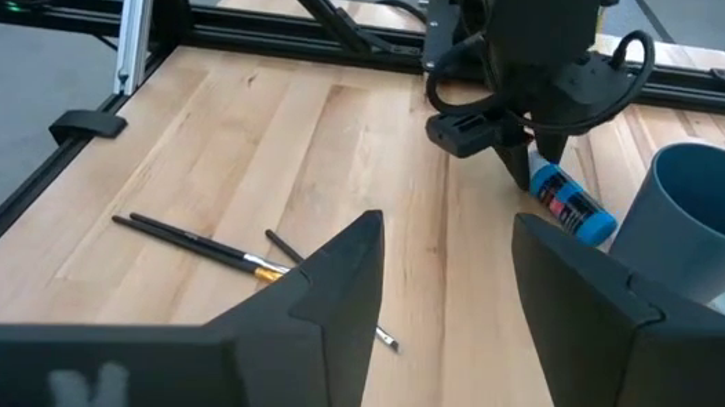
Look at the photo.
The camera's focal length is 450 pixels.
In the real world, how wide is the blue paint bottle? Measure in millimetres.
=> 31 mm.
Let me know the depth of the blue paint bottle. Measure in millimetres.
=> 353 mm.
